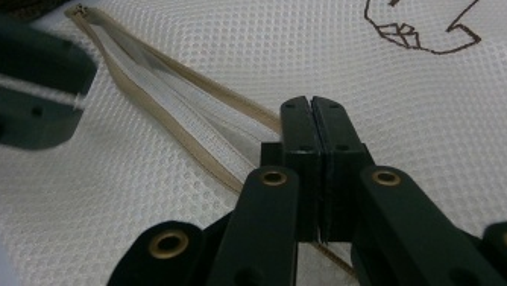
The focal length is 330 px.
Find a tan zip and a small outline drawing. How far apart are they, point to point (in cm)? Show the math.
Tan zip: pixel (154, 108), depth ≈ 14.7 cm
Small outline drawing: pixel (422, 17), depth ≈ 17.3 cm
Difference across the image ≈ 14.0 cm
Depth difference = 17.3 − 14.7 = 2.6 cm
Distance = √(difference across the image² + depth difference²) = √(14.0² + 2.6²) = 14.2 cm
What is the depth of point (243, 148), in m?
0.116
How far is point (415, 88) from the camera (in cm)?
14.8
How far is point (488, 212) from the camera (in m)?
0.110
